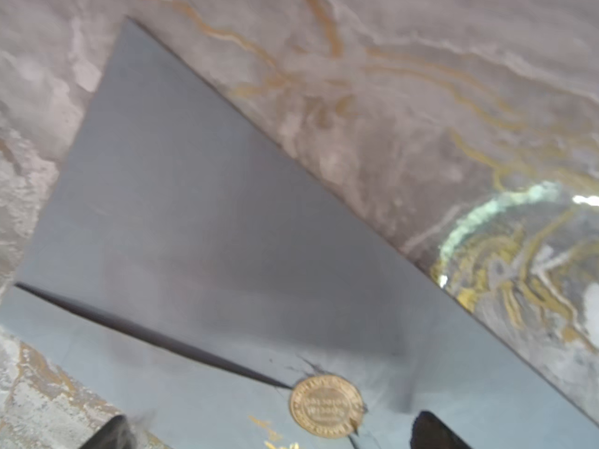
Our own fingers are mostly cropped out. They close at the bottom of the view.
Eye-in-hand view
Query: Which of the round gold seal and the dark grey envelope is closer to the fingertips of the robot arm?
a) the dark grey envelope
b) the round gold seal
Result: b)
